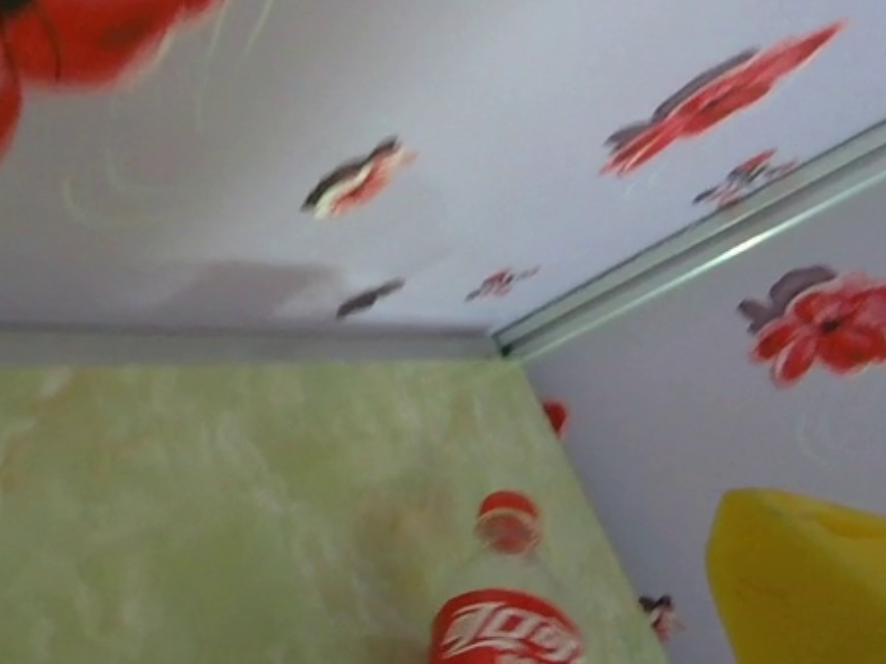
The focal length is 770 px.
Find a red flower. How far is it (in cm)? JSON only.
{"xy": [843, 323], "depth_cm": 58.3}
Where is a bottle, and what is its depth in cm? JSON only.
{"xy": [507, 647], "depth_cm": 28.8}
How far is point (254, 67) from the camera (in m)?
0.196
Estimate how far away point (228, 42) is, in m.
0.183
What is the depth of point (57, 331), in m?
0.264
